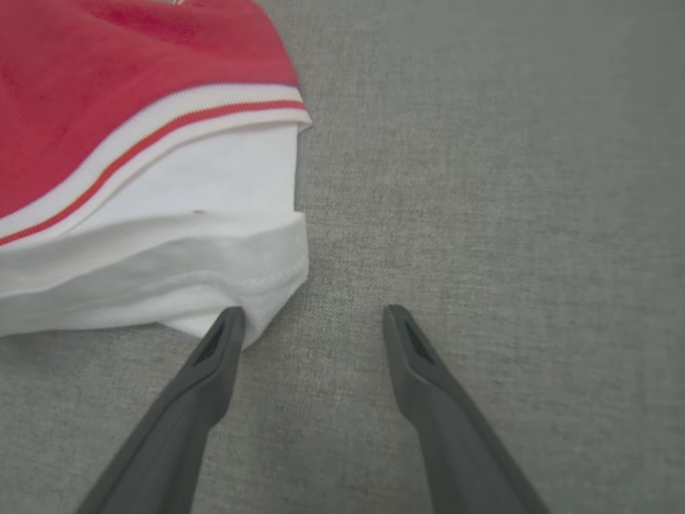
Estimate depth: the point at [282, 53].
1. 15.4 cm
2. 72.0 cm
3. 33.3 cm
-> 1.
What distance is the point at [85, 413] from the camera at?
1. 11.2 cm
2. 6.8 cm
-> 1.
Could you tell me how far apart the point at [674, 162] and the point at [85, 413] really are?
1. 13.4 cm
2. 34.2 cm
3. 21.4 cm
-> 3.
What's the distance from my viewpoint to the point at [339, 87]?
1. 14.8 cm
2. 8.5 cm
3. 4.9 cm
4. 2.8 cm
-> 1.
